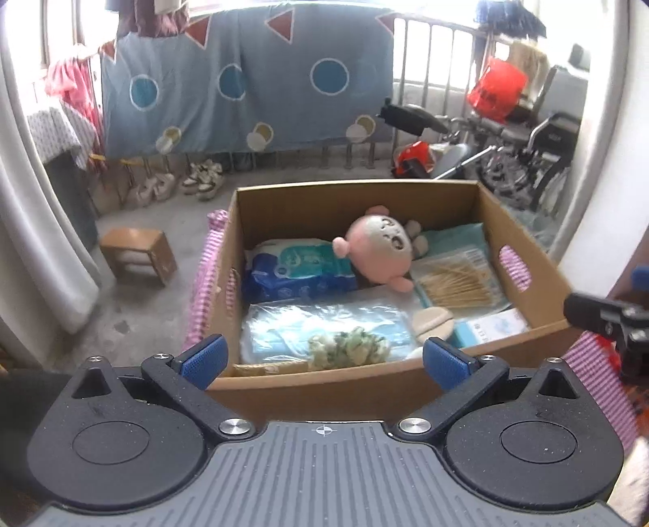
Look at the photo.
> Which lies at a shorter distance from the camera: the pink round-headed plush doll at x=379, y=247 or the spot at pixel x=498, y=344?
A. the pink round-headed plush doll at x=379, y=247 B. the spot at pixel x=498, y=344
B
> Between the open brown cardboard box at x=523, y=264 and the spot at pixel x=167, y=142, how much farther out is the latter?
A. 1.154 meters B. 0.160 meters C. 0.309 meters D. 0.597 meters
A
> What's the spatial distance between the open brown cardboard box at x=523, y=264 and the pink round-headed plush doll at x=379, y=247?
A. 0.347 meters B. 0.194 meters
B
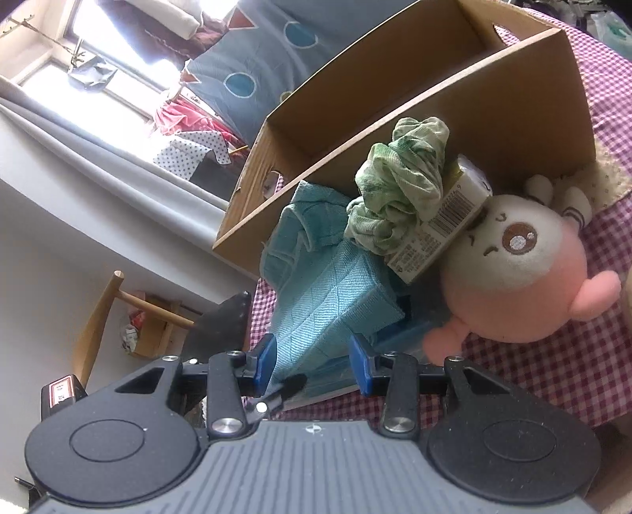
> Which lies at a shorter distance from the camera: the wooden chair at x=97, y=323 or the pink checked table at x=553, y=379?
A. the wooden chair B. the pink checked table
B
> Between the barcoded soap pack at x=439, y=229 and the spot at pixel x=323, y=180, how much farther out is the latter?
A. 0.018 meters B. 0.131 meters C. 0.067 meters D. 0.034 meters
C
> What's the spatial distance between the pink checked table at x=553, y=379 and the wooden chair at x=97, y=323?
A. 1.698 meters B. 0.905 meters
B
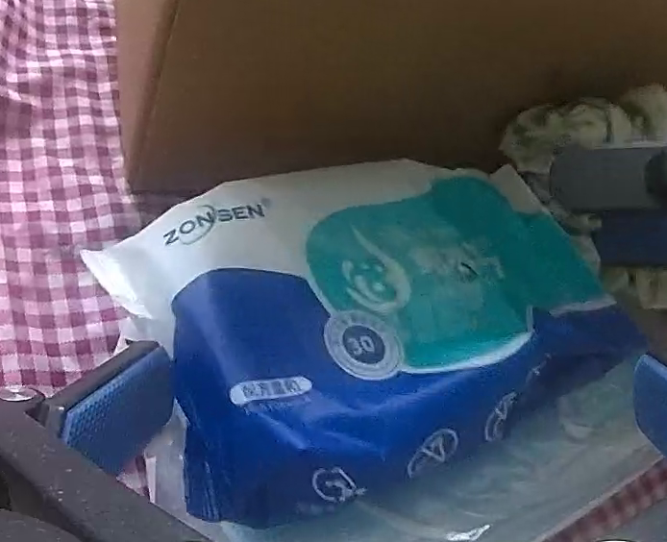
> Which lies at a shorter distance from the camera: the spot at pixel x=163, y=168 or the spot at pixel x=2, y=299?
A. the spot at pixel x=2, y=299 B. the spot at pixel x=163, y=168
A
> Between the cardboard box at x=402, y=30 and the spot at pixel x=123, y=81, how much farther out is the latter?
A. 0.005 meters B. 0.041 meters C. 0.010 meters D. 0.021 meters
B
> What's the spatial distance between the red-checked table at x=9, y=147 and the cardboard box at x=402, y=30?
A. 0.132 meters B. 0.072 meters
A
